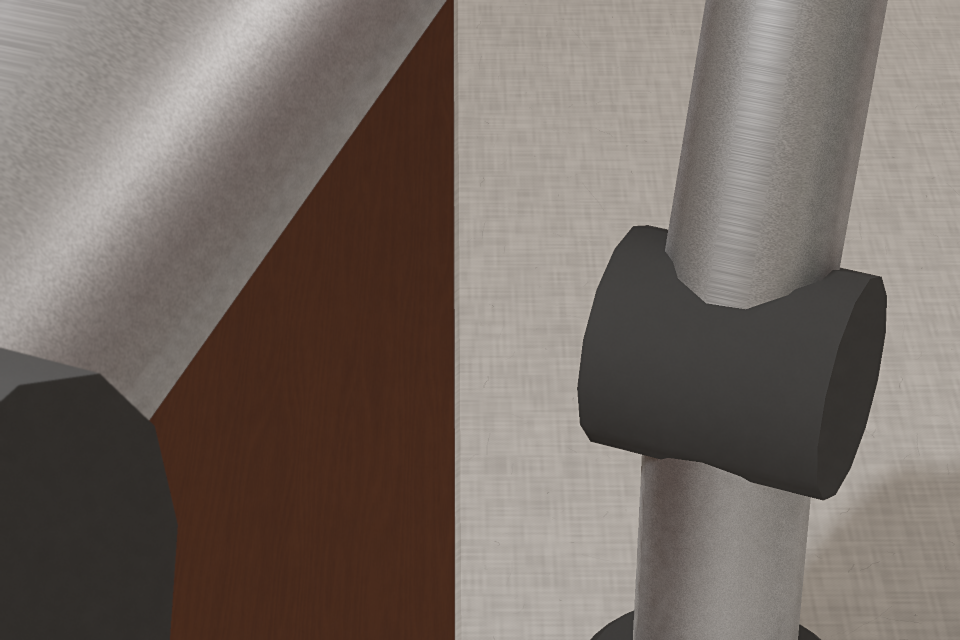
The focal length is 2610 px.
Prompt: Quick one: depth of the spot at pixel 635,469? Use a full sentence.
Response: The range from the camera to the spot at pixel 635,469 is 0.976m.

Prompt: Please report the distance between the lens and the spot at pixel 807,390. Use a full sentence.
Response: The spot at pixel 807,390 appears at a camera distance of 0.717m.

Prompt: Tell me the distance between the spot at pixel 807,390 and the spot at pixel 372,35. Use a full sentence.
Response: The distance from the spot at pixel 807,390 to the spot at pixel 372,35 is 0.399m.

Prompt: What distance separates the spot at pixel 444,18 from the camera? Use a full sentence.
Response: From the lens, the spot at pixel 444,18 is about 2.929m away.

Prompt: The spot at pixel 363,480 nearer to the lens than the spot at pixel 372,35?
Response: no

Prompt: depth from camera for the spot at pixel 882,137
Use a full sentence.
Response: Relative to the camera, the spot at pixel 882,137 sits at a depth of 1.204m.

